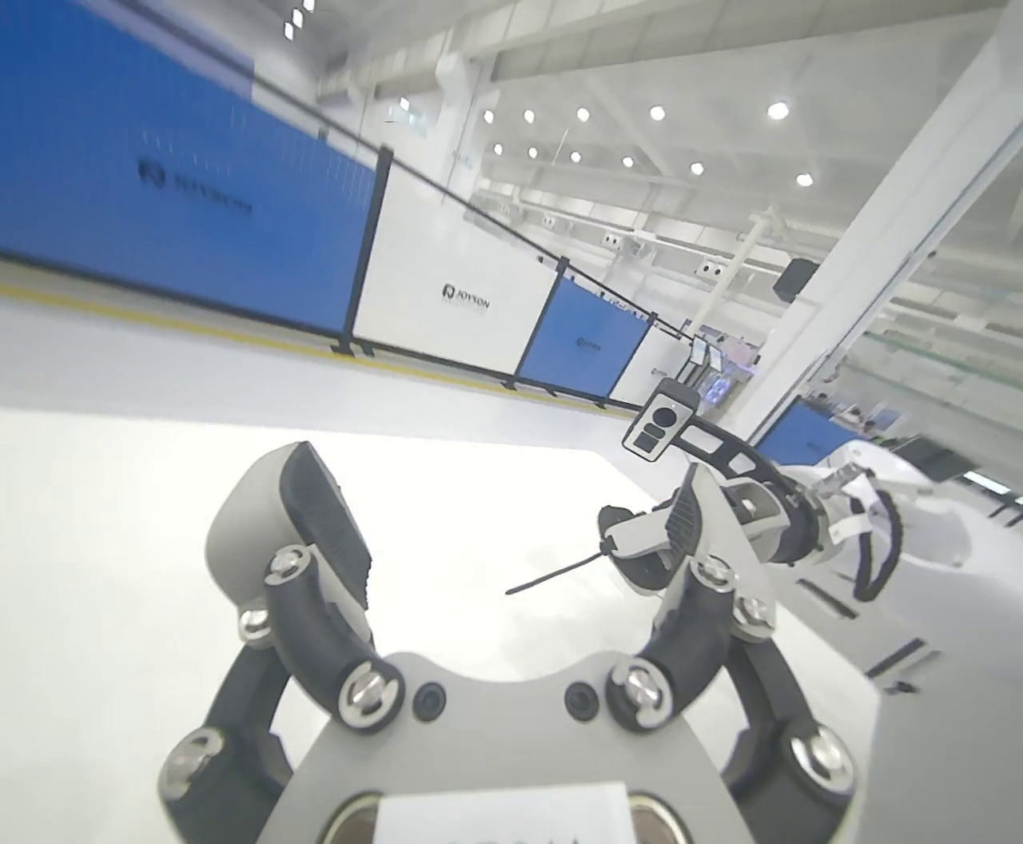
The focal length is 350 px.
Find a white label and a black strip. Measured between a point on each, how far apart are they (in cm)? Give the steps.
White label: at (566, 813), depth ≈ 4.9 cm
Black strip: at (385, 157), depth ≈ 181.5 cm
Gap in the image plane ≈ 165.8 cm
Depth gap = 181.5 - 4.9 = 176.6 cm
Straight-line distance = sqrt(gap in the image plane^2 + depth gap^2) = sqrt(165.8^2 + 176.6^2) = 242.2 cm
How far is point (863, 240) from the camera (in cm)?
289.6
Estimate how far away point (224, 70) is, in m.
1.432
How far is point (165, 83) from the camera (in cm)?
132.2
